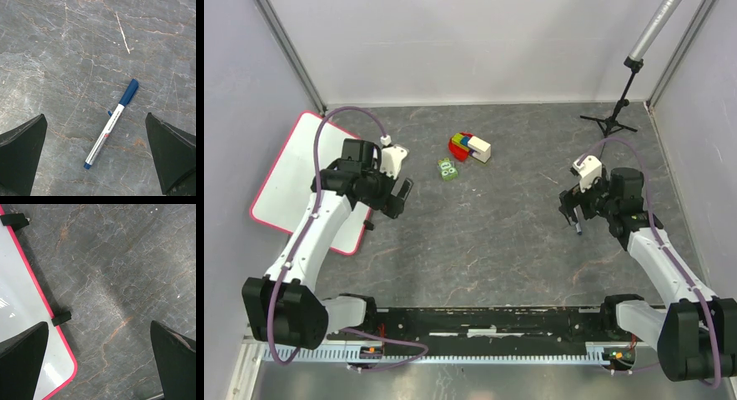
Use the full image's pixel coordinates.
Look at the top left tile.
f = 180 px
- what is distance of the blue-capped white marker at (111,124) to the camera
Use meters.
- It's 0.245 m away.
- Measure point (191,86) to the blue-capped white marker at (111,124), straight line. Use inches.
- Around 5.5 in.
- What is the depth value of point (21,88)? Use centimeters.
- Around 24.7 cm.
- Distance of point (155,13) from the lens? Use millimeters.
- The depth is 279 mm.
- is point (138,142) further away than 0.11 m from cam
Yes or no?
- yes
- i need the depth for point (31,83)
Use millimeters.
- Approximately 249 mm.
